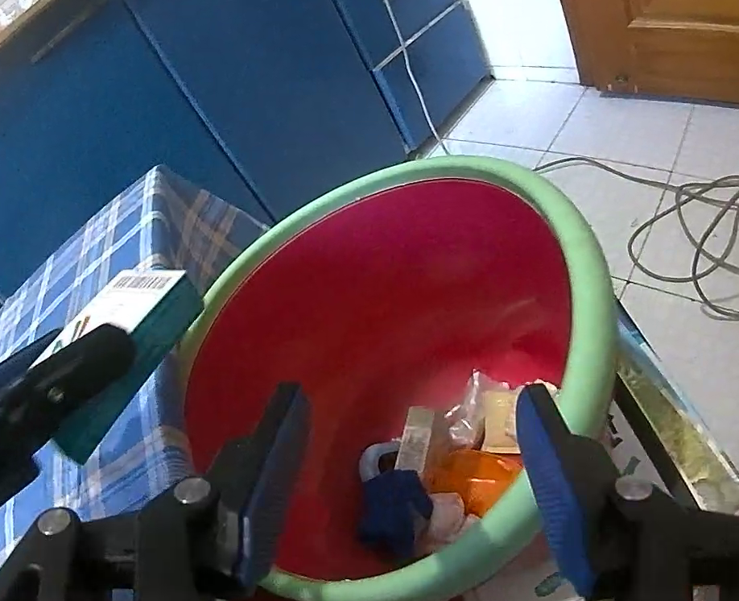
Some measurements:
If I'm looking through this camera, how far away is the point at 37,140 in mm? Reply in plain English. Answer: The point at 37,140 appears at a camera distance of 606 mm.
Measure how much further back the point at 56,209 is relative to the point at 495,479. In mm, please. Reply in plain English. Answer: The point at 56,209 sits deeper in the scene than the point at 495,479, by 290 mm.
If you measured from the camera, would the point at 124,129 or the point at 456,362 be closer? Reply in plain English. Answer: When the point at 124,129 and the point at 456,362 are compared by distance to the camera, the closer is the point at 456,362.
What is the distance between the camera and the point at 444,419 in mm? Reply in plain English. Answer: The distance between the lens and the point at 444,419 is 422 mm.
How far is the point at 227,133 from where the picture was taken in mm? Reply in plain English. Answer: Seen from the camera, the point at 227,133 lies at a depth of 842 mm.
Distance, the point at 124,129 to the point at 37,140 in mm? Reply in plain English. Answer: Straight-line distance, the point at 124,129 to the point at 37,140: 153 mm.
